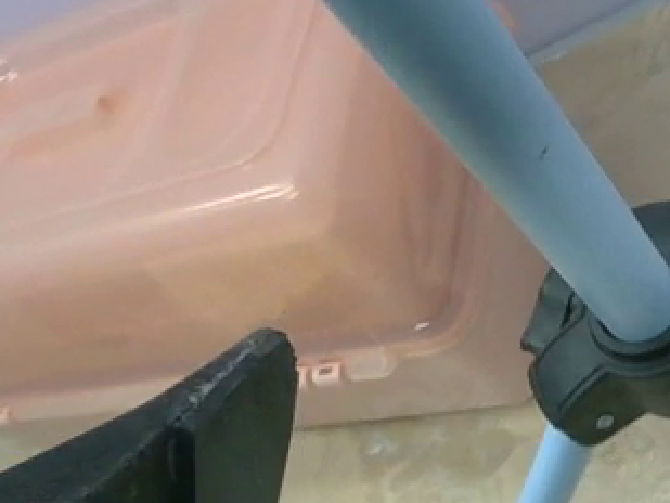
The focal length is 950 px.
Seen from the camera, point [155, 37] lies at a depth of 51 cm.
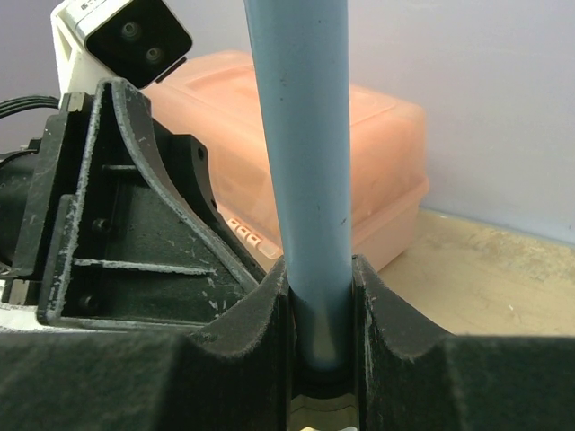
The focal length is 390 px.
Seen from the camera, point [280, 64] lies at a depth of 7 cm.
